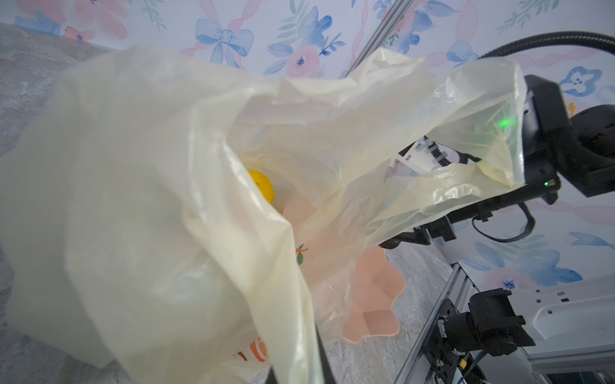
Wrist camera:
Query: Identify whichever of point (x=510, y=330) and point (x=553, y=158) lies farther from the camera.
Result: point (x=510, y=330)
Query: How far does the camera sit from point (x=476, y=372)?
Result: about 44.3 centimeters
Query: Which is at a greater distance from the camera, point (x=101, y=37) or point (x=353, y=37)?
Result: point (x=353, y=37)
